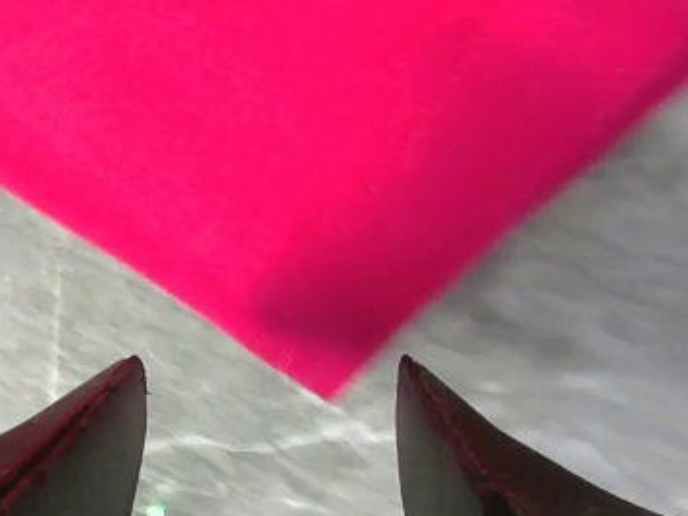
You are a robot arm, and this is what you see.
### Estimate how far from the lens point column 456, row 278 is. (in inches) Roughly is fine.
Close to 6 inches.

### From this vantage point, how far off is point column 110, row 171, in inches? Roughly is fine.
The camera is 6 inches from point column 110, row 171.

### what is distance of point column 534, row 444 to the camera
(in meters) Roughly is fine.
The camera is 0.18 meters from point column 534, row 444.

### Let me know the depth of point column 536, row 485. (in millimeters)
Point column 536, row 485 sits about 87 millimeters away.

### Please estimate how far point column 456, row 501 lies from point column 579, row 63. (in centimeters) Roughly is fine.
About 6 centimeters apart.

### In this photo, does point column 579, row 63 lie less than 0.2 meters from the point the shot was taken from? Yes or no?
yes

